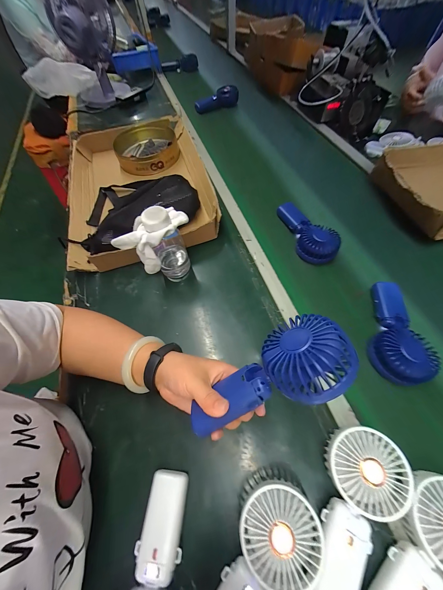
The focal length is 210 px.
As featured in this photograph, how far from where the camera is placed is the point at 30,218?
4.651 feet

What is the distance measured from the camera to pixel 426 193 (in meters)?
0.627

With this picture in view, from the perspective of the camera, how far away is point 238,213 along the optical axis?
20.53 inches

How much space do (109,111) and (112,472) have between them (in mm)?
1081

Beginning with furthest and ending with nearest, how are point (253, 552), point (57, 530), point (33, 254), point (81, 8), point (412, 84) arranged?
point (33, 254) > point (412, 84) > point (81, 8) > point (253, 552) > point (57, 530)

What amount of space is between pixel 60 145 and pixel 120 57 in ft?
1.477

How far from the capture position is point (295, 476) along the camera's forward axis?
10.97 inches

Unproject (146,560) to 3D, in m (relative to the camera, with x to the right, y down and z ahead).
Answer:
(-0.084, 0.295, 0.230)

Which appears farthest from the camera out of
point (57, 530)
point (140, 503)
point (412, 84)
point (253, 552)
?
point (412, 84)

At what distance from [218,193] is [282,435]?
508 millimetres

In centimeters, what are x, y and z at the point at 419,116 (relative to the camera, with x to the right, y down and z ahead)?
(70.1, -63.3, 73.3)

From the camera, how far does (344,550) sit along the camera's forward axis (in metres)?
0.225

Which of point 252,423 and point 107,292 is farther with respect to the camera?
point 107,292

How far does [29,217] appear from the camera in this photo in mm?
1423

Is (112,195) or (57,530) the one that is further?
(112,195)

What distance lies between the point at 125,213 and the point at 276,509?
22.01 inches

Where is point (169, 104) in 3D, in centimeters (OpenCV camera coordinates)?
(-19.4, -71.8, 78.1)

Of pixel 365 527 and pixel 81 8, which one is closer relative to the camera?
pixel 365 527

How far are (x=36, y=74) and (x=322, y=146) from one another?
3.479 feet

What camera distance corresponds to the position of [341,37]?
0.814 metres

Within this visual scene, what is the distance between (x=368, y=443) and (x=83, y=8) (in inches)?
43.35

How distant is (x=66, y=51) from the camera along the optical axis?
2.779 feet

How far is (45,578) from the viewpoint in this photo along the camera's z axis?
161 millimetres
